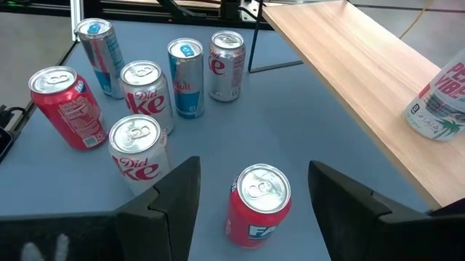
shift to point the jaws at the red can at column 260, row 199: Right by 0.5 inches, then down by 3.4 inches
distance from camera to the red can at column 260, row 199: 9.0 inches
